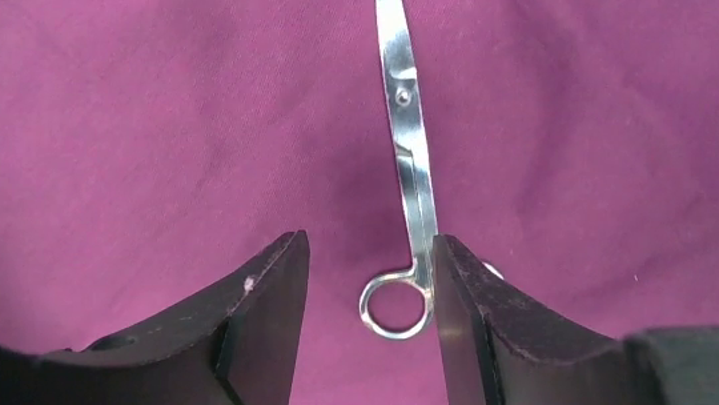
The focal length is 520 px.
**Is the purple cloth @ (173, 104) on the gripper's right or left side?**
Left

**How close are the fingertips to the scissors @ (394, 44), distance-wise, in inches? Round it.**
2 in

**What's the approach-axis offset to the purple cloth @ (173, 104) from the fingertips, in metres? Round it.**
0.04 m

